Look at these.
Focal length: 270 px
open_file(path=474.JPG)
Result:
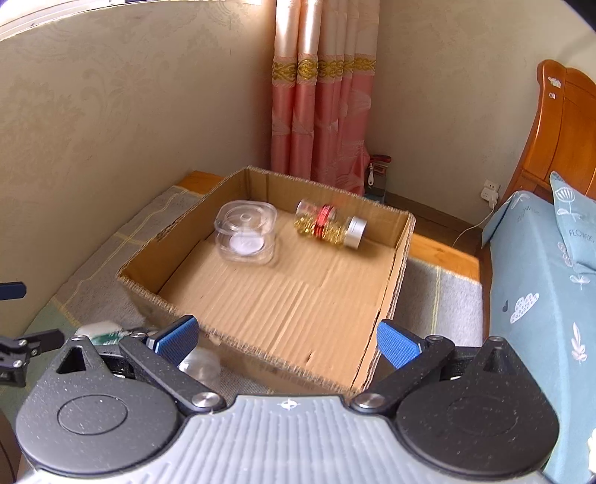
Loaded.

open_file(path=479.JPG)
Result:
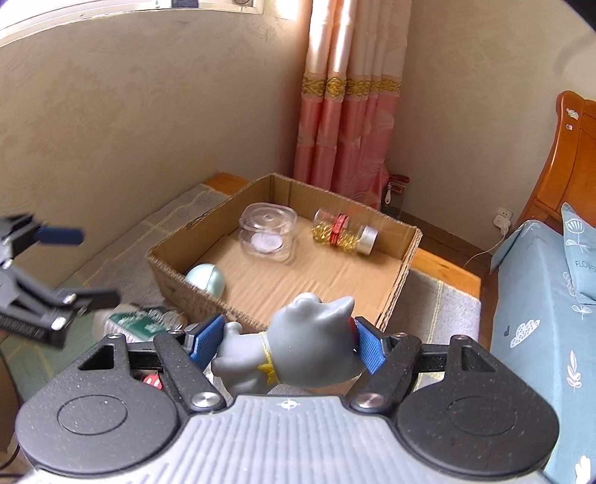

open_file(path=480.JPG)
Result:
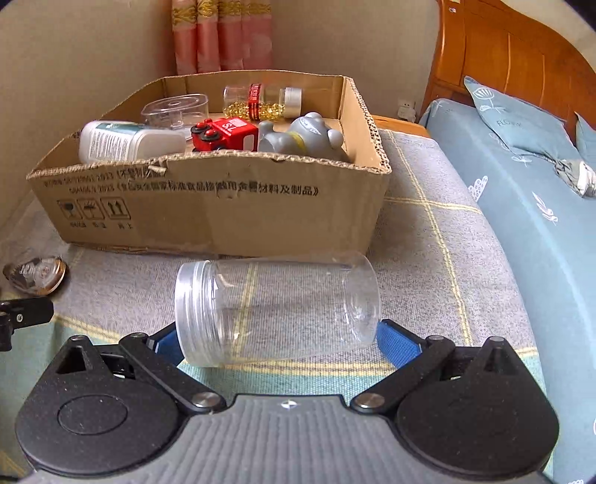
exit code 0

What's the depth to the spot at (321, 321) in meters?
0.136 metres

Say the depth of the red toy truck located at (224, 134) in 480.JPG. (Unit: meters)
0.216 metres

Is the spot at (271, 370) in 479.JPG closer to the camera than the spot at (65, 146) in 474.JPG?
yes

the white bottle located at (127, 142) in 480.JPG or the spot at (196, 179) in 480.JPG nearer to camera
the spot at (196, 179) in 480.JPG

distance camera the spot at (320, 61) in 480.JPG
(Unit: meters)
1.056 metres

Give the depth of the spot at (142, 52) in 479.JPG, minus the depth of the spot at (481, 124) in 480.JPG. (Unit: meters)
-0.477 metres

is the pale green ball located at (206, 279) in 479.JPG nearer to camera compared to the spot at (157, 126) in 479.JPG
yes

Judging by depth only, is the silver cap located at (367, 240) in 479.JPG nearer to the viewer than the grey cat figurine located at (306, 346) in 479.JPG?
no

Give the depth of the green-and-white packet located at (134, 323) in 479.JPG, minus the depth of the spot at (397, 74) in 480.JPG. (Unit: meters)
-0.805 metres

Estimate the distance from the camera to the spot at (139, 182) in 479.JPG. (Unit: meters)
0.414 metres

